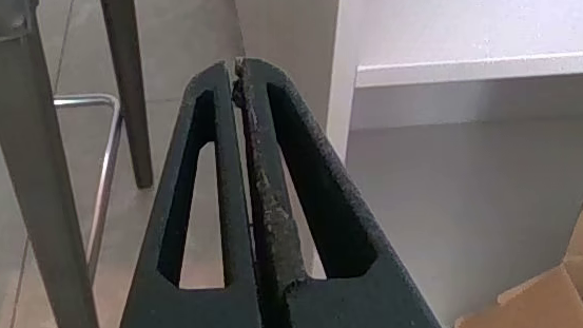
As seen in the photo, which lies farther from the camera: the surface at (90,210) or the surface at (473,255)? Answer in JSON.
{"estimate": "surface at (90,210)"}
How far is the surface at (554,189) from where the picture was taken, in centimetres? Answer in JSON.
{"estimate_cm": 89.7}
Which is at less depth: the surface at (101,133) or the surface at (82,16)? Answer in JSON.
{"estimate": "surface at (101,133)"}
